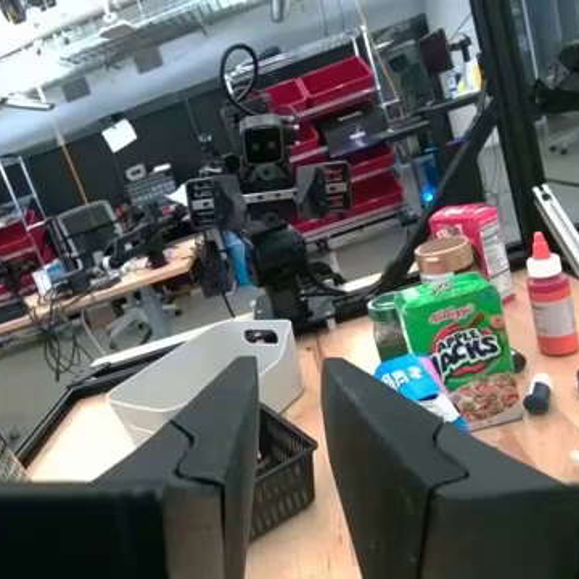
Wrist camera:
Operator: Sweeping the orange bottle seen at 549,280 closer to the blue packet seen at 406,372: fingers go on which side of the orange bottle seen at 549,280, right or left, in the camera view?
A: right
B: left
Robot: A
Operator: Suppose a toss meant for the orange bottle seen at 549,280 hit the blue packet seen at 406,372 instead. Did it go wide to the left or right of the target, as seen by the camera?
A: right
B: left
Robot: B
Operator: Would the lens need a longer focus distance for the orange bottle seen at 549,280 than for the blue packet seen at 406,372?
A: yes
B: no
Robot: A
